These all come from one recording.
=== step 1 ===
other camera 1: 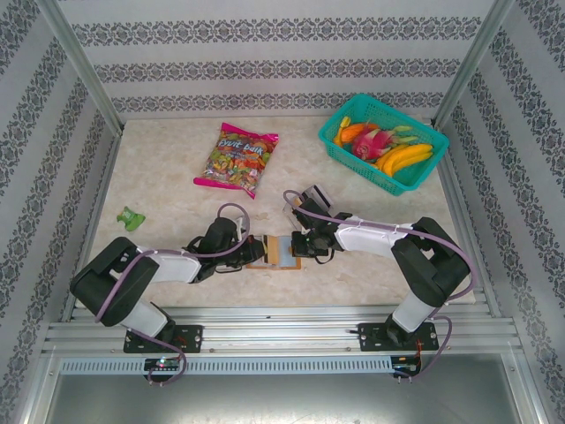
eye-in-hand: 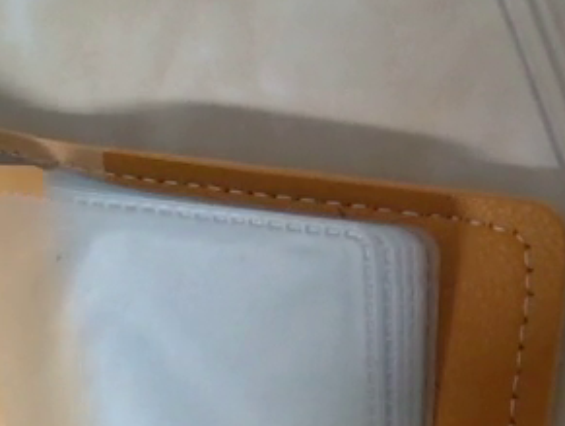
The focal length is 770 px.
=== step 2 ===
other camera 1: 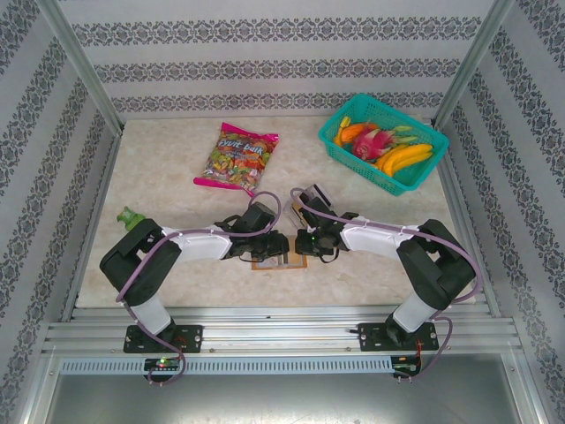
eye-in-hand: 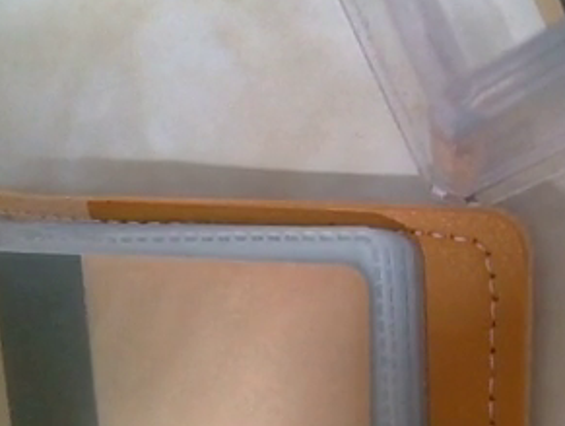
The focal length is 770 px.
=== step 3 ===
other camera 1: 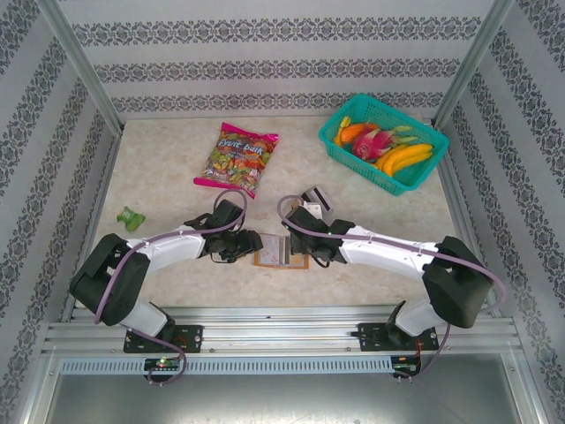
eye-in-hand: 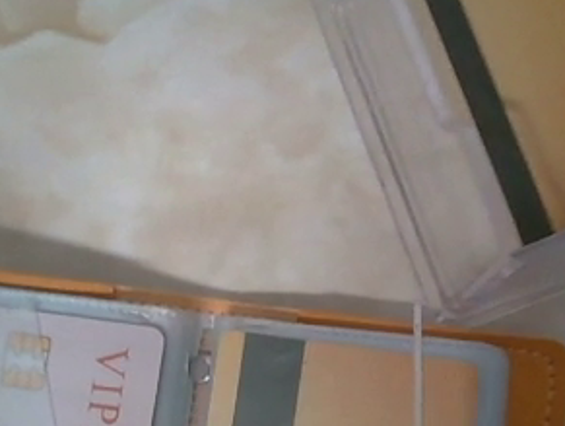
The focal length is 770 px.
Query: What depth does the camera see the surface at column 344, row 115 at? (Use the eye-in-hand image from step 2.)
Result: I'd say 0.095 m.
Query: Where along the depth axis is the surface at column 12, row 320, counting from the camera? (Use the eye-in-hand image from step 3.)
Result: It's 0.171 m away.
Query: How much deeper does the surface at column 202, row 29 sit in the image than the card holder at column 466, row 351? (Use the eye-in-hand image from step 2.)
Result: by 0.021 m
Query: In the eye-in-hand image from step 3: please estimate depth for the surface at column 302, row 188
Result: Its depth is about 0.176 m.
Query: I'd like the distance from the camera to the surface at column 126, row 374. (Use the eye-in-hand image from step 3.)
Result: 0.166 m from the camera.
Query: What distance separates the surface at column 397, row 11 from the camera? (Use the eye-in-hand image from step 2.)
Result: Its depth is about 0.089 m.
